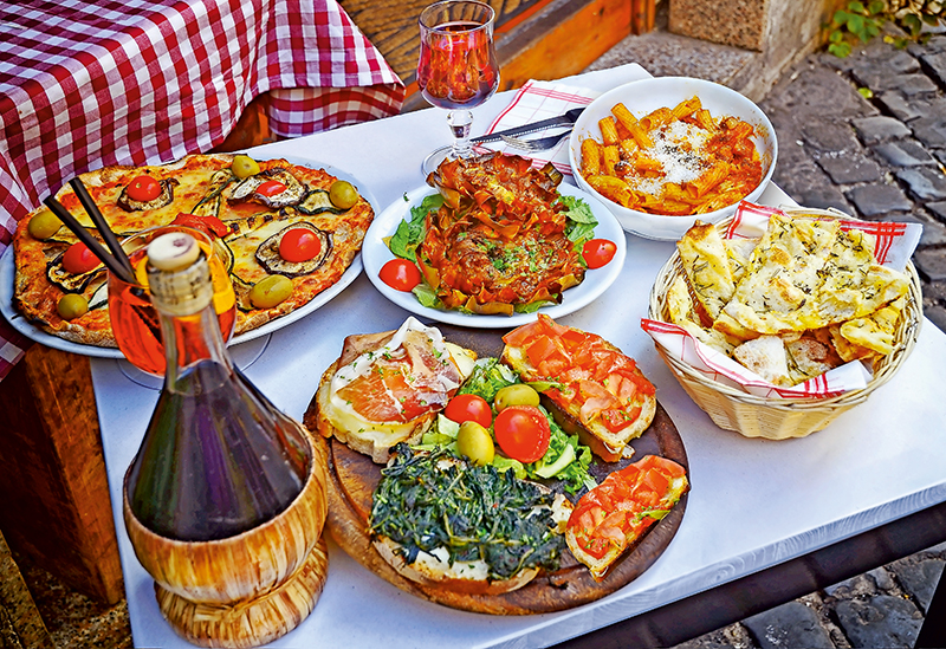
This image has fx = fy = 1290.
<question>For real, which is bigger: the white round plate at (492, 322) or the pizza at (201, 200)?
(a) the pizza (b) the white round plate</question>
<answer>(a)</answer>
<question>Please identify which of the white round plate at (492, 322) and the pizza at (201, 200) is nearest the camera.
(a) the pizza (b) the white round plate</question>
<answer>(b)</answer>
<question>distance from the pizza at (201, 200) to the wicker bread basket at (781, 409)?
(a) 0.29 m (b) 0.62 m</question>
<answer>(b)</answer>
